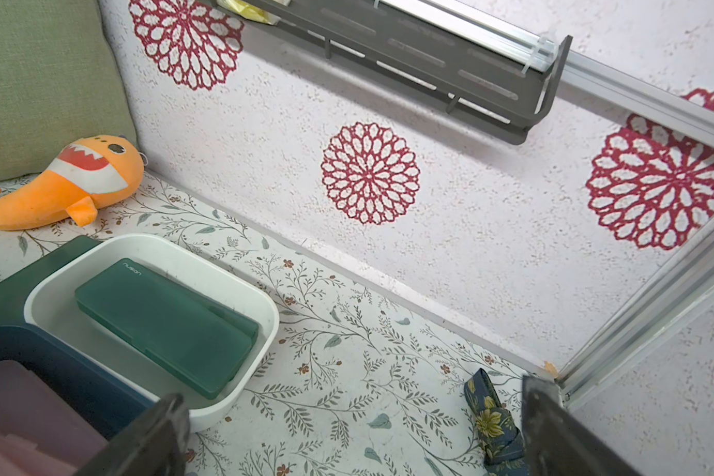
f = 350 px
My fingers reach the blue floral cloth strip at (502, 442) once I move 179 millimetres to the right, 335 millimetres down and 206 millimetres forward.
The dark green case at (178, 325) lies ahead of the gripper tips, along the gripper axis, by 244 millimetres.
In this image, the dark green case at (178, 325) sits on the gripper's left.
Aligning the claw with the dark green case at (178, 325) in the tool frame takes 209 millimetres to the left and 198 millimetres down.
